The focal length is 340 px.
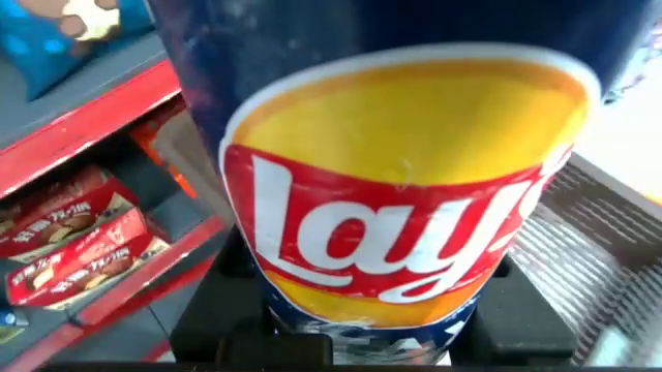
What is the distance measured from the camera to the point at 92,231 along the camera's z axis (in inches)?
23.69

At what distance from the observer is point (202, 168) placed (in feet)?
1.345

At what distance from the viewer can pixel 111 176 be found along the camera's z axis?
25.62 inches

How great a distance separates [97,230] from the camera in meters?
0.600

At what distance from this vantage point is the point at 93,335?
27.67 inches

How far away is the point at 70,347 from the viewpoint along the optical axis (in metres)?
0.685
